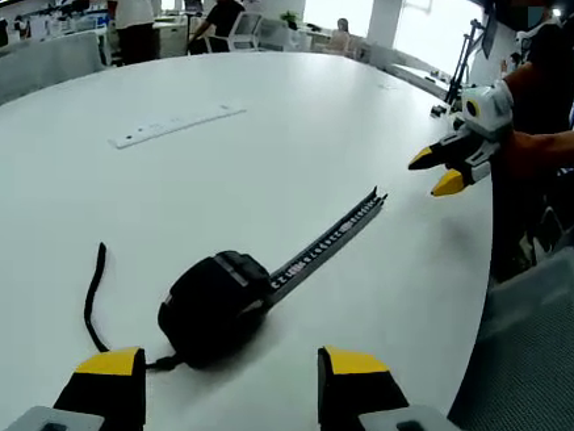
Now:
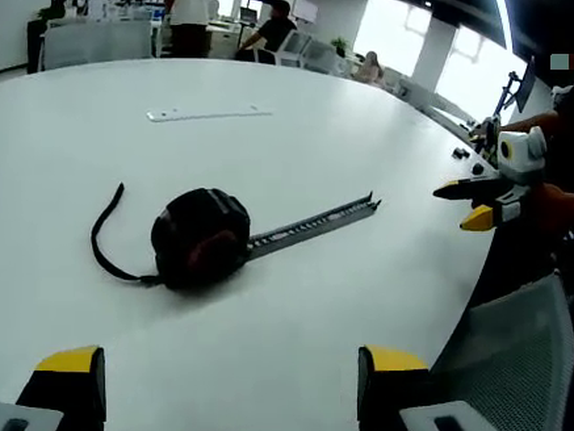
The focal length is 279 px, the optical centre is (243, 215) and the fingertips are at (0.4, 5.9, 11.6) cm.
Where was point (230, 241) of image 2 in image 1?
[252, 309]
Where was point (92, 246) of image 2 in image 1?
[89, 333]
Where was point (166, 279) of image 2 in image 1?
[185, 358]
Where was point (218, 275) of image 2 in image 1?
[243, 338]
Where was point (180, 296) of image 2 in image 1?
[206, 373]
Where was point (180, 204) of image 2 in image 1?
[185, 283]
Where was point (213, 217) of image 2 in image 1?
[231, 291]
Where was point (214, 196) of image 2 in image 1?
[226, 266]
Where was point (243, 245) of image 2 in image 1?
[265, 299]
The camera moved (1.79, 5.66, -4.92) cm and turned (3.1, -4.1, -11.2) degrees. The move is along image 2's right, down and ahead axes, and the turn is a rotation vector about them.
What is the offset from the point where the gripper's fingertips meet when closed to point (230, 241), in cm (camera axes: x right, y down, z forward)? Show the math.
In image 1: (252, 309)
Lens distortion: small
Without the rotation = (252, 309) rotated by (-3.1, 4.1, 11.2) degrees = (252, 328)
Disparity in y = 328 - 241 = 87 px
Pixels from centre = 328 - 215 = 113 px
Depth = (focal length · move down - pixels from centre · move ahead) / disparity = (279 · 5.66 - 113 · (-4.92)) / 87 = (1579.14 - (-555.96)) / 87 = 2135.1 / 87 = 24.5 cm
Right of the camera = (x - centre x) · depth / focal length = (230 - 243) · 24.5 / 279 = -1.1 cm
Down from the camera = (y - centre y) · depth / focal length = (241 - 215) · 24.5 / 279 = 2.3 cm
From the fingertips = (right, down, depth) - fingertips = (-1.1, 2.3, 24.5) - (0.4, 5.9, 11.6) = (-1.5, -3.6, 12.9) cm
Between the fingers? no
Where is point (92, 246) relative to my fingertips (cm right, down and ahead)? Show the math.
In image 1: (89, 333)
Lens distortion: too large to triangulate
Depth ≈ 25.1 cm
Right of the camera ≈ -15.2 cm
Down from the camera ≈ 3.1 cm
From the fingertips = (right, down, depth) - fingertips = (-15.2, 3.1, 25.1) - (0.4, 5.9, 11.6) = (-15.6, -2.8, 13.5) cm
Between the fingers? no
